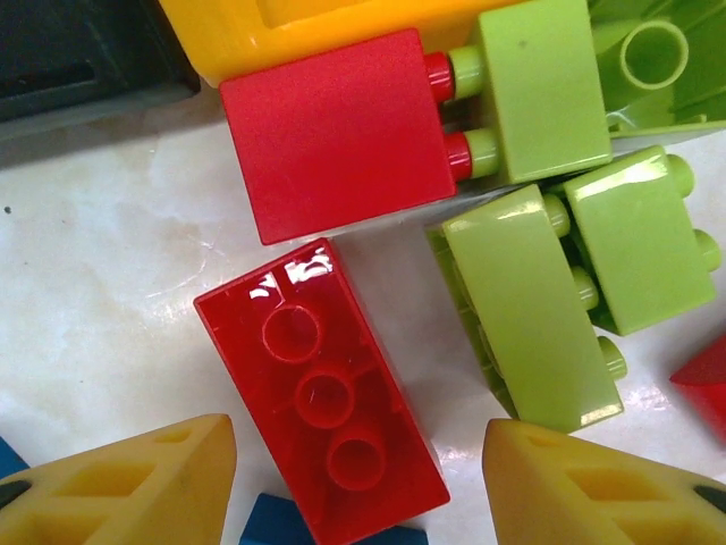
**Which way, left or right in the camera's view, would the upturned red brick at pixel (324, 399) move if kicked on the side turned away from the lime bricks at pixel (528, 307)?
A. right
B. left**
A

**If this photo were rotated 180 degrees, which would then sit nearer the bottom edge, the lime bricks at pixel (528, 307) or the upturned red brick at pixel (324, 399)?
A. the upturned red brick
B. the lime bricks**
B

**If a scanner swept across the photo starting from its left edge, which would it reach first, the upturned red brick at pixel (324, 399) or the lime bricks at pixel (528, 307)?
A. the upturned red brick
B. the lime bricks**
A

